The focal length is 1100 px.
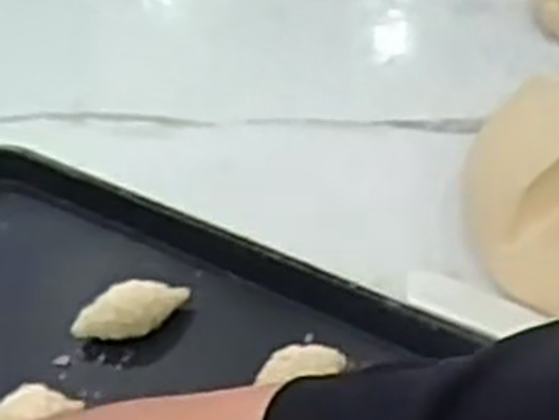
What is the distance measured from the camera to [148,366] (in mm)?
674

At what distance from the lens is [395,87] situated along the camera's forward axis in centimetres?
98.5

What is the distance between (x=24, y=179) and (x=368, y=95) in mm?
338

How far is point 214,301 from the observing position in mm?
709

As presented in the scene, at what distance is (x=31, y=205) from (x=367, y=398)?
0.44 meters

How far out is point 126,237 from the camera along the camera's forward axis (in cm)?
75.5

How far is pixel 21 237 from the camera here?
0.77 m

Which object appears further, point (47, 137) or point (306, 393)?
point (47, 137)

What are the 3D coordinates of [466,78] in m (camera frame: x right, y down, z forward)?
(0.168, -0.118, 0.974)

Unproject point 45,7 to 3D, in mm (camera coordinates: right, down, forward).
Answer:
(-233, -202, 1091)

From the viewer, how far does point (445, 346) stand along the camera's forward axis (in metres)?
0.64

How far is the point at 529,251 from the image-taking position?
0.73m

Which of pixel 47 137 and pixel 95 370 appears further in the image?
pixel 47 137

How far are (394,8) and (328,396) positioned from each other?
2.235 feet

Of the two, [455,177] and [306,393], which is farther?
[455,177]

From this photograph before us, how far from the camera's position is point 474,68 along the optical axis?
0.97m

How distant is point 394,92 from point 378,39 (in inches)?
2.51

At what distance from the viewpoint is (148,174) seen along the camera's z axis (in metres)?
0.90

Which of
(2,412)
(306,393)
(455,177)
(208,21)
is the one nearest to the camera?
(306,393)

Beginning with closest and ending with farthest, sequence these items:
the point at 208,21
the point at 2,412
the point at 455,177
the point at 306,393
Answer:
1. the point at 306,393
2. the point at 2,412
3. the point at 455,177
4. the point at 208,21

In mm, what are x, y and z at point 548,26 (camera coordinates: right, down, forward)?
(236, -161, 952)

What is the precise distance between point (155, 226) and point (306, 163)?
18.2cm

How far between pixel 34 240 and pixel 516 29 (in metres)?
0.47
